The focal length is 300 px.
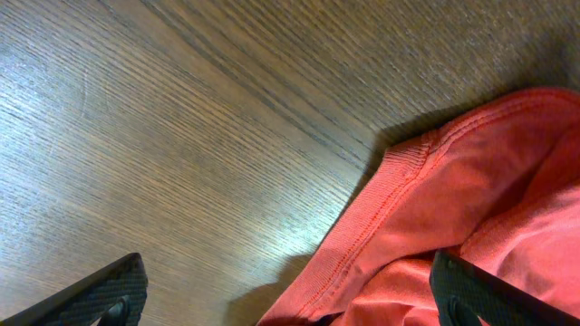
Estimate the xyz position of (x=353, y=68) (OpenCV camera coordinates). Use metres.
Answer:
(0.027, -0.041, 0.127)

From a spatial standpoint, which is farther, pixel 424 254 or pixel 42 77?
pixel 424 254

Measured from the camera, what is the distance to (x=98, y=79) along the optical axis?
124mm

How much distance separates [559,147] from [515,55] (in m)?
0.046

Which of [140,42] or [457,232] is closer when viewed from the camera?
[140,42]

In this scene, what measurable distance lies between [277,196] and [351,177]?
40mm

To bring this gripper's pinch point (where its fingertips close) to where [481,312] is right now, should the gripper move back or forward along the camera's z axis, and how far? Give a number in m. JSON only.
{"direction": "back", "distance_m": 0.024}

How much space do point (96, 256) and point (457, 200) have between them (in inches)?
8.12

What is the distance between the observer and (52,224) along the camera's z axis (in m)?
0.162

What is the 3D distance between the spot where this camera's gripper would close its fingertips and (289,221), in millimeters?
72

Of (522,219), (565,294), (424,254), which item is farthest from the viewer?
(565,294)

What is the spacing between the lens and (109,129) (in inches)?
5.35

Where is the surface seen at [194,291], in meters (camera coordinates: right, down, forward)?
(-0.064, 0.084, 0.194)

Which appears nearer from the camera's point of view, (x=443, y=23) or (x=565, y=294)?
(x=443, y=23)

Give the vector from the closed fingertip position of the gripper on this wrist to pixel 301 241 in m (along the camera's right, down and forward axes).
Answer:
(0.007, 0.012, 0.079)

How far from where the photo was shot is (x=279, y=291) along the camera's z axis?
0.645 ft

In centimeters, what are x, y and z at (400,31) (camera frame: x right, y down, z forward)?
(4.5, -5.5, 12.0)

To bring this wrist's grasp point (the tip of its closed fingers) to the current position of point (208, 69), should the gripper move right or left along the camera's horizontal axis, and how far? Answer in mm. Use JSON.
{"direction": "left", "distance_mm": 34}

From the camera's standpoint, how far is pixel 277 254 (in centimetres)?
18.0

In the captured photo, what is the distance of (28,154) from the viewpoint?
5.52 inches

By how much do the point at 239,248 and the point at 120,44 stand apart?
0.396 feet

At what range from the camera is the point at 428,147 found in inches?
5.32

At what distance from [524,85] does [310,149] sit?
10.1 cm

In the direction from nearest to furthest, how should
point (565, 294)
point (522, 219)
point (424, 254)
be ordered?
point (522, 219) < point (424, 254) < point (565, 294)

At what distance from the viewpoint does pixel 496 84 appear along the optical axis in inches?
5.20

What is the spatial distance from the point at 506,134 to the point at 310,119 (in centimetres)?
8.9

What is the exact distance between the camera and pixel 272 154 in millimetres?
145
